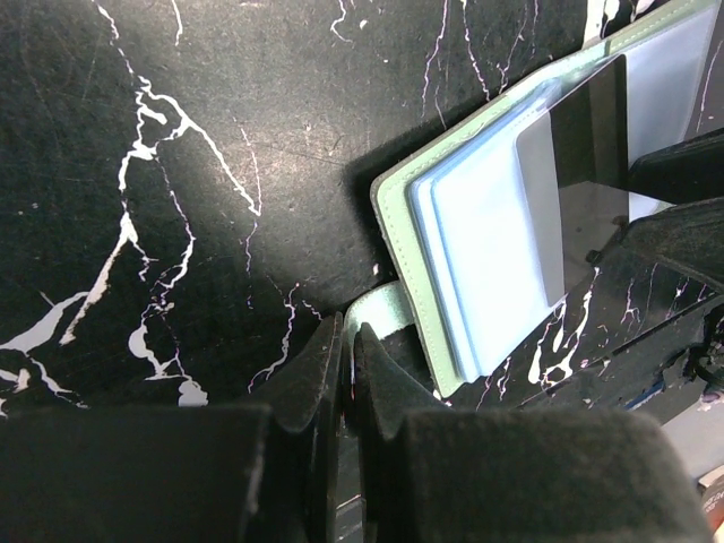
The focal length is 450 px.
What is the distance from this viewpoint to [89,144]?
0.095m

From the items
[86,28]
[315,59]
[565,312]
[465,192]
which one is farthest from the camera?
[565,312]

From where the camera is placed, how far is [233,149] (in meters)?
0.110

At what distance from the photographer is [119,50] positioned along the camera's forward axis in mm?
91

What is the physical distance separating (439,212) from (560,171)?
0.191 ft

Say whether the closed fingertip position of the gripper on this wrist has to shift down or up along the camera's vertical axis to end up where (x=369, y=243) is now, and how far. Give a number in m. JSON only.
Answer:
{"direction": "up", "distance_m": 0.029}

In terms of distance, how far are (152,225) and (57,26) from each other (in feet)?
0.143

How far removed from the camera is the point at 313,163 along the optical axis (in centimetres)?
12.2

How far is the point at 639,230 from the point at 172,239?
0.509 ft

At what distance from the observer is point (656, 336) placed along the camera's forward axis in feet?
0.983

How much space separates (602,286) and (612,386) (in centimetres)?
10.6

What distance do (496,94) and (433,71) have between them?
2.7 cm

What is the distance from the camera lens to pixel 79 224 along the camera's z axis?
0.100 metres

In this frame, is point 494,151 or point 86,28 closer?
point 86,28

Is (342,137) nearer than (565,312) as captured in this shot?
Yes

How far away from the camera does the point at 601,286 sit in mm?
231

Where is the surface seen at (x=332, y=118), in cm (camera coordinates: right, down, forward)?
(-0.6, -4.2, 11.9)

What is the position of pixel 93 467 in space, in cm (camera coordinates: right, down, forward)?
(-1.9, 1.4, 3.1)

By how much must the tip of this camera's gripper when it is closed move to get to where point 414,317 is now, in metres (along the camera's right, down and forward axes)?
(0.023, -0.004, 0.004)

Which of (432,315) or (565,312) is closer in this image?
(432,315)

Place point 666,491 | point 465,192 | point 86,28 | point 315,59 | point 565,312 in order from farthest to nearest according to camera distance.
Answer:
point 565,312 → point 465,192 → point 315,59 → point 86,28 → point 666,491

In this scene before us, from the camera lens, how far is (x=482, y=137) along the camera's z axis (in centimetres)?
13.4

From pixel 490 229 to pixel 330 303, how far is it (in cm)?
5.8

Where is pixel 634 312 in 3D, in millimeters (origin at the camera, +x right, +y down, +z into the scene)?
(168, 23, 264)

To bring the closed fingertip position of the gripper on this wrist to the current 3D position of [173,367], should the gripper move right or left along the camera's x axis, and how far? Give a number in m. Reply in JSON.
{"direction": "left", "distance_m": 0.050}

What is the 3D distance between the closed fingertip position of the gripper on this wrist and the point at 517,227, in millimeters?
69

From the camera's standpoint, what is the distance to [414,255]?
0.140 m
